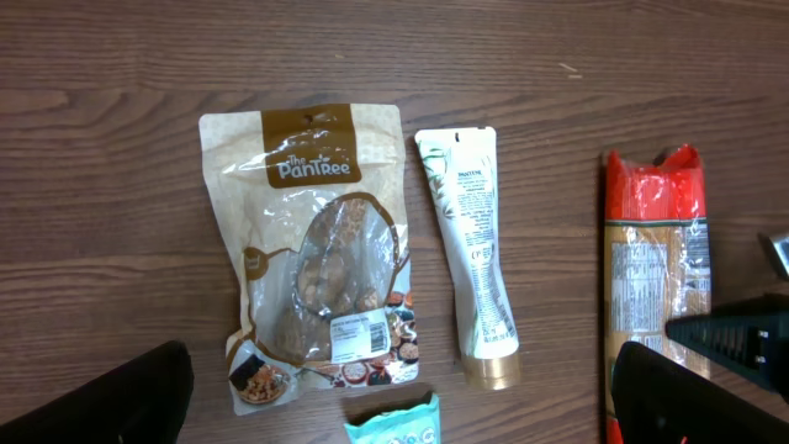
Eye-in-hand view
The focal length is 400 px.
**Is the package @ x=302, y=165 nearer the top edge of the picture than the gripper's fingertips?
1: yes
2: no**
1

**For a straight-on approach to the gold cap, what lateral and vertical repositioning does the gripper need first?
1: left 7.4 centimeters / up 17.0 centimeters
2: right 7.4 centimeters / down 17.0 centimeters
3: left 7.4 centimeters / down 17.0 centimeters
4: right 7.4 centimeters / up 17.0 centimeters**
2

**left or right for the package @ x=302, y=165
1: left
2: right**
1

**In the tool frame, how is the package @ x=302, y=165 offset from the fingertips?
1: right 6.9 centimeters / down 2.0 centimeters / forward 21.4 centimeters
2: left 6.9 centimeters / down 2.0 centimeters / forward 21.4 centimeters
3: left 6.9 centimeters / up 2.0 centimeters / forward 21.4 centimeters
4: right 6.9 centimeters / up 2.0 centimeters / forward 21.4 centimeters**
2

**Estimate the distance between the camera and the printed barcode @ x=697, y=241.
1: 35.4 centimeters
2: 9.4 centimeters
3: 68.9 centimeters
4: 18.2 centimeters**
1

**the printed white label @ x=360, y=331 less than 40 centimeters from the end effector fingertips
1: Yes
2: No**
1

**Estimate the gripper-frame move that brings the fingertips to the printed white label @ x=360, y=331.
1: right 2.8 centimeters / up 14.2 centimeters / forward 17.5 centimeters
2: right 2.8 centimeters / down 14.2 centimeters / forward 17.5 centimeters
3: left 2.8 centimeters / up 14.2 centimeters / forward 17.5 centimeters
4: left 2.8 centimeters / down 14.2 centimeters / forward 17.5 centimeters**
4

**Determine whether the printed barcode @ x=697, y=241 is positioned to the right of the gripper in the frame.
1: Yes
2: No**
1

